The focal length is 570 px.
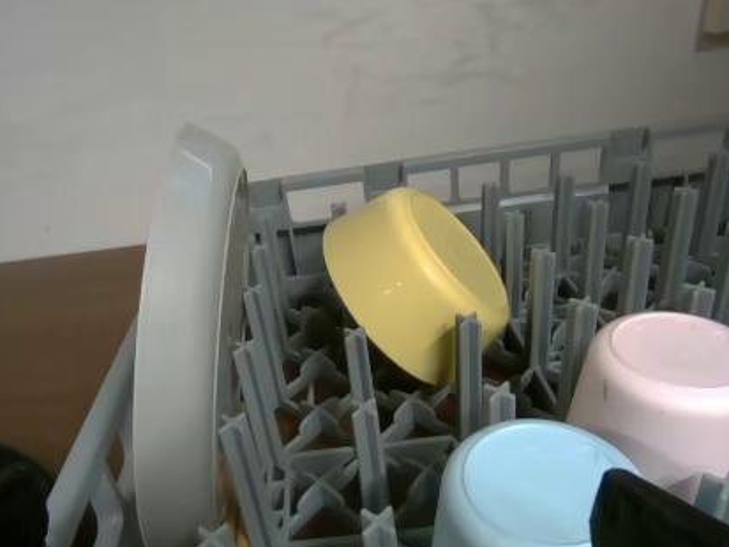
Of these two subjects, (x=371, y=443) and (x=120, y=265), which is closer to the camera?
(x=371, y=443)

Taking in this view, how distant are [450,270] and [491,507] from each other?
5.95 inches

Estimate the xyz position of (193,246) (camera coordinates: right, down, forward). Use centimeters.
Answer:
(-5.8, -0.9, 19.0)

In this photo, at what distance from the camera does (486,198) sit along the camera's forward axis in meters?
0.451

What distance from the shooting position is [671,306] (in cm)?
40.9

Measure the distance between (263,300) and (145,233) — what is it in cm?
35.2

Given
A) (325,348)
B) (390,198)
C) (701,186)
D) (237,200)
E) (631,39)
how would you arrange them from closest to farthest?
1. (237,200)
2. (390,198)
3. (325,348)
4. (701,186)
5. (631,39)

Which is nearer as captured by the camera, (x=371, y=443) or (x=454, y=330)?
(x=371, y=443)

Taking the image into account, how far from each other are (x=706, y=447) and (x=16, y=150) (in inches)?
25.05

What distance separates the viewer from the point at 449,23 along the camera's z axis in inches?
21.72

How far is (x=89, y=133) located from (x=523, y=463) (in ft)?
1.816

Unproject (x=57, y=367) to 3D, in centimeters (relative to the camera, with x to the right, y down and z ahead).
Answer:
(-24.8, 7.6, 44.0)

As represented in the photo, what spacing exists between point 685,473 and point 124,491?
8.41 inches

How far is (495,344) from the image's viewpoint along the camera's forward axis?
38.3 cm

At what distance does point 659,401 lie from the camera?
0.199 metres

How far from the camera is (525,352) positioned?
366 millimetres

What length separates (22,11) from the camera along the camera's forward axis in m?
0.516

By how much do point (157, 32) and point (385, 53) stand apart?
0.717 feet

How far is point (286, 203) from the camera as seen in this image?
1.525ft

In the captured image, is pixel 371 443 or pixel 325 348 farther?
pixel 325 348

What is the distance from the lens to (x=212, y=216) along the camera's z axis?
0.650 ft

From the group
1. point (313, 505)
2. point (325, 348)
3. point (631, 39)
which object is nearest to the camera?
point (313, 505)

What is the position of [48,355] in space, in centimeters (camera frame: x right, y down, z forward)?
(-26.5, 6.9, 45.7)
